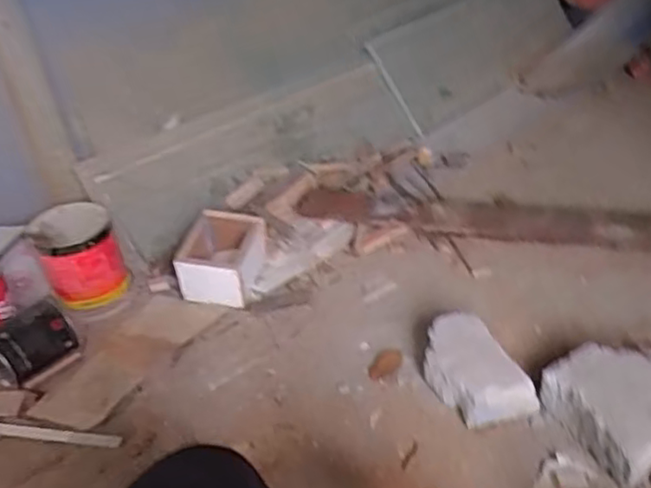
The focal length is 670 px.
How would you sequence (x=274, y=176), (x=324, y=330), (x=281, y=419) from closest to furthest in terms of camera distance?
(x=281, y=419), (x=324, y=330), (x=274, y=176)

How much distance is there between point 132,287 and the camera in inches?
55.13

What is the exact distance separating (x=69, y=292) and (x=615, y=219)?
1108mm

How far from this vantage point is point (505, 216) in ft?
4.79

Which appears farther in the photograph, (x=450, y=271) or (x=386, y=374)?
(x=450, y=271)

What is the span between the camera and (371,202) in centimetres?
157.1

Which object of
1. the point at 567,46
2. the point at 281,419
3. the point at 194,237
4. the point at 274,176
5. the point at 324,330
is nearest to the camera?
the point at 281,419

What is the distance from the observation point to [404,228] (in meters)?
1.45

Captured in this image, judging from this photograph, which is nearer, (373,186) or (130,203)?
(130,203)

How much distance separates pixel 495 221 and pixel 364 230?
28.2cm

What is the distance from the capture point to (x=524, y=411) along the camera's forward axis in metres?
0.98

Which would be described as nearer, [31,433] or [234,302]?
[31,433]

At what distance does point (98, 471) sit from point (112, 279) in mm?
427

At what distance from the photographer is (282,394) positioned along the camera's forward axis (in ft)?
3.64

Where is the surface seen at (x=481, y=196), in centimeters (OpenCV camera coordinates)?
(39.3, -11.8, 167.7)

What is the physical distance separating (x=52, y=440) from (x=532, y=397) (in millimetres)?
748

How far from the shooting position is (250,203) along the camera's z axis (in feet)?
5.22

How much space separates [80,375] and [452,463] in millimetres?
656

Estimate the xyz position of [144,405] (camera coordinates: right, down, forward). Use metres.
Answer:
(-0.298, 0.268, 1.132)

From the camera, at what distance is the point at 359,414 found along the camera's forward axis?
3.440ft

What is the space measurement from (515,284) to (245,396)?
557 millimetres

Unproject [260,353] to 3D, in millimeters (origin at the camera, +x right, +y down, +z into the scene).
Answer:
(-114, 194, 1193)

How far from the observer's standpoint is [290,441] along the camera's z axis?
1.03m
